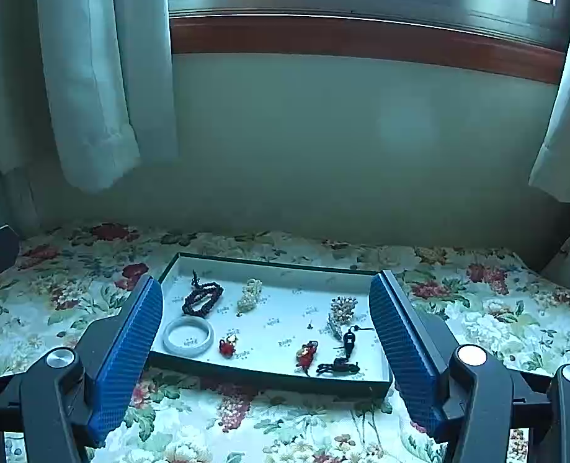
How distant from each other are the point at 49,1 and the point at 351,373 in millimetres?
669

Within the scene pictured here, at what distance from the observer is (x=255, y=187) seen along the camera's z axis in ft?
2.53

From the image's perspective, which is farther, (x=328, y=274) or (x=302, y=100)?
(x=302, y=100)

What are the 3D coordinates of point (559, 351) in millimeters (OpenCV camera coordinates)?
(414, 196, 447)

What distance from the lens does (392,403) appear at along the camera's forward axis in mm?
416

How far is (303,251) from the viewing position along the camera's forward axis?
0.69 meters

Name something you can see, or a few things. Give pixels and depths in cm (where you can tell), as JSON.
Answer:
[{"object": "dark bead bracelet", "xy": [201, 298]}, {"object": "white bangle", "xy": [188, 336]}, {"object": "tray", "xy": [262, 375], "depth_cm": 41.9}]

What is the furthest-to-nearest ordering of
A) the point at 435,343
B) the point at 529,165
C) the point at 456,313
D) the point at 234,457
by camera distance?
the point at 529,165 → the point at 456,313 → the point at 234,457 → the point at 435,343

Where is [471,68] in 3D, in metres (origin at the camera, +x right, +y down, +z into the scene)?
(0.360, -0.296, 0.611)

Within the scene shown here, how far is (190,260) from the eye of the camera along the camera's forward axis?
2.008 ft

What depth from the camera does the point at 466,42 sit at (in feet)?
1.92

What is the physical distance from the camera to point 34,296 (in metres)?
0.53

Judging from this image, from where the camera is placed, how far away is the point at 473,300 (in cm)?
56.9

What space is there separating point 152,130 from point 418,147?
505 millimetres

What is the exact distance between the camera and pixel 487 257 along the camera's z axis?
2.279ft

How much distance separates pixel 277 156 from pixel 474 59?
0.43 m

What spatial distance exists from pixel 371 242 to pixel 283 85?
383mm

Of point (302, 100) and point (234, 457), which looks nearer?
point (234, 457)
